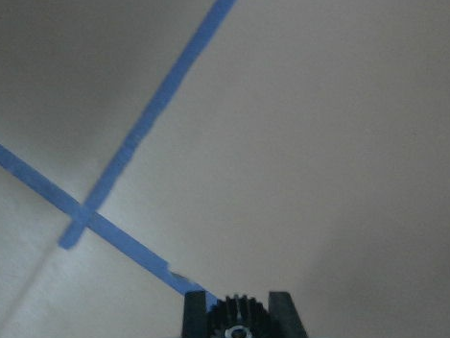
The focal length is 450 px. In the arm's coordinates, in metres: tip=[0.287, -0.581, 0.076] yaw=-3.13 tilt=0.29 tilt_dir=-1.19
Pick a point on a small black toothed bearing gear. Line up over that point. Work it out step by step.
Small black toothed bearing gear: at (239, 322)
Going straight down, the gripper lands at: (237, 320)
Gap right in the picture: about 0.001 m
Gap up in the picture: about 0.002 m
Picture right, in the arm's axes = (cos(yaw), sin(yaw)) = (cos(-3.13), sin(-3.13)) = (-1.000, -0.012)
Picture up, in the arm's axes = (-sin(yaw), cos(yaw)) = (0.012, -1.000)
Move = gap right * picture right + gap up * picture up = 0.001 * (-1.000, -0.012) + 0.002 * (0.012, -1.000) = (-0.001, -0.002) m
Target = tip + move = (0.287, -0.581) + (-0.001, -0.002) = (0.286, -0.583) m
Length of the move = sqrt((-0.001)^2 + (-0.002)^2) = 0.002 m
Lined up before the move (within 0.02 m)? 0.002 < 0.02, so yes
